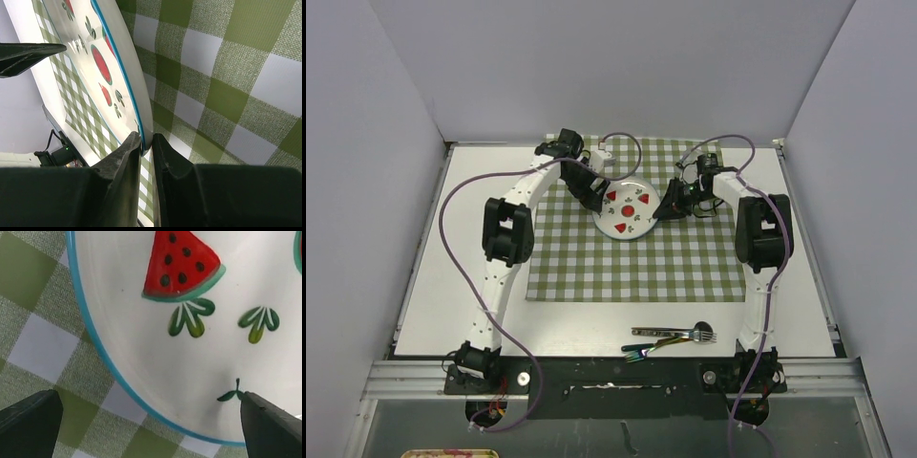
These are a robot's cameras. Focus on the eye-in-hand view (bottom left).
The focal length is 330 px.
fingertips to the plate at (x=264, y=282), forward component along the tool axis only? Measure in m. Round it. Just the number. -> 0.04
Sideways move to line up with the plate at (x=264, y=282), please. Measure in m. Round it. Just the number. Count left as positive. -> -0.05
